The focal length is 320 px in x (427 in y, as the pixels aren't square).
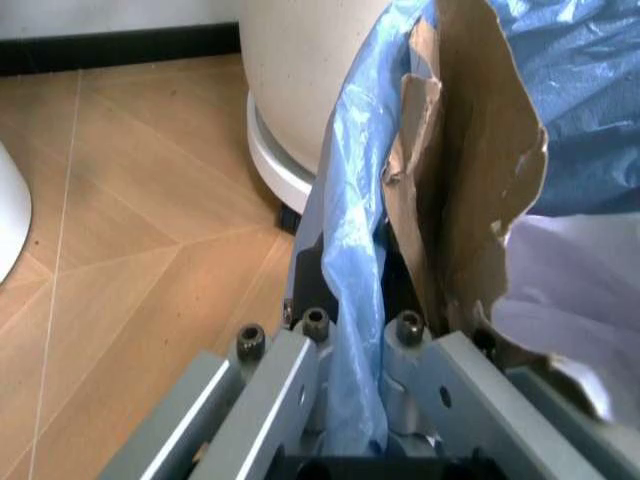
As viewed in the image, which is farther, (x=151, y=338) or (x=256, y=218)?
(x=256, y=218)

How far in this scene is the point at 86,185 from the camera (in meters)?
0.608

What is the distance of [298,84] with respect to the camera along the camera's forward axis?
1.348 feet

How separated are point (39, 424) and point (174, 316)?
7.48 inches

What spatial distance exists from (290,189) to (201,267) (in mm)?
184

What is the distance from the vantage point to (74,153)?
2.098 feet

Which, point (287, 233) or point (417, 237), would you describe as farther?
point (287, 233)

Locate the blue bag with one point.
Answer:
(352, 251)

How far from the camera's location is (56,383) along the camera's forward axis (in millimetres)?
450

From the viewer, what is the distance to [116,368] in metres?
0.467

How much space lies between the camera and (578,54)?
14.2 centimetres

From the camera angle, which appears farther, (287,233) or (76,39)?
(76,39)

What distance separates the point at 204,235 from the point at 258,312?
0.154m

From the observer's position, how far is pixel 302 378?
0.277 feet

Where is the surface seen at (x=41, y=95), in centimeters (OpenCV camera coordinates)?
(-59.7, -23.7, 70.0)

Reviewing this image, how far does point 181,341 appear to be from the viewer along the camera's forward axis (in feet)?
1.627

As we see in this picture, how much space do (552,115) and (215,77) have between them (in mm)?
776

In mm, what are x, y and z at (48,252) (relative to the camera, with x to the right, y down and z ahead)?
(-448, 14, 538)
